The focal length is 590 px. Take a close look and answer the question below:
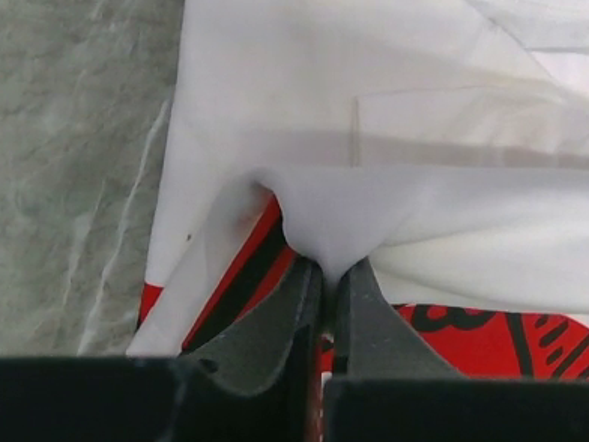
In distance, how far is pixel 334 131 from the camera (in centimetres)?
23.2

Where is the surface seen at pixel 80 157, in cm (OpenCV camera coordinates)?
(-7.3, -2.2, 20.9)

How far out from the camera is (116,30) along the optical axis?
0.653 ft

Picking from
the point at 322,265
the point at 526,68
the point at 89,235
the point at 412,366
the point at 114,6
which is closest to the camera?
the point at 412,366

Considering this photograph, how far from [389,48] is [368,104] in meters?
0.02

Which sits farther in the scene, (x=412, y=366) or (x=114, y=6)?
(x=114, y=6)

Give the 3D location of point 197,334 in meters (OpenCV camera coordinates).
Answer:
(-0.035, 0.041, 0.223)

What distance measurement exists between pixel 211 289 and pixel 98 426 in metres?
0.19

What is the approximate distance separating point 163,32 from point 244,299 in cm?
9.7

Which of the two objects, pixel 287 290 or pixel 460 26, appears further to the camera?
pixel 460 26

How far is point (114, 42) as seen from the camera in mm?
200

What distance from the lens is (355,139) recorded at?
0.769 feet

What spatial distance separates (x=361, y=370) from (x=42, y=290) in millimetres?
175

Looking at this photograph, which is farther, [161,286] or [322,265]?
[161,286]

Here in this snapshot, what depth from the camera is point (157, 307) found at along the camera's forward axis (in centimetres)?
23.2

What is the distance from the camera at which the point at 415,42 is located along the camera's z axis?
9.21 inches

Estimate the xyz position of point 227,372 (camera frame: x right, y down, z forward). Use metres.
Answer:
(-0.008, 0.019, 0.076)

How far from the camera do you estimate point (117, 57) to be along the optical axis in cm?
20.2

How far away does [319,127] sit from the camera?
23.0 cm

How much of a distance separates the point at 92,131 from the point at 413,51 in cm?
12.7

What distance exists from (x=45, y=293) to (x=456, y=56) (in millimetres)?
184

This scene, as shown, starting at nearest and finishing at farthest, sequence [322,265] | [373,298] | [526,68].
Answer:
1. [373,298]
2. [322,265]
3. [526,68]

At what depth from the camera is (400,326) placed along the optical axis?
9.3 centimetres
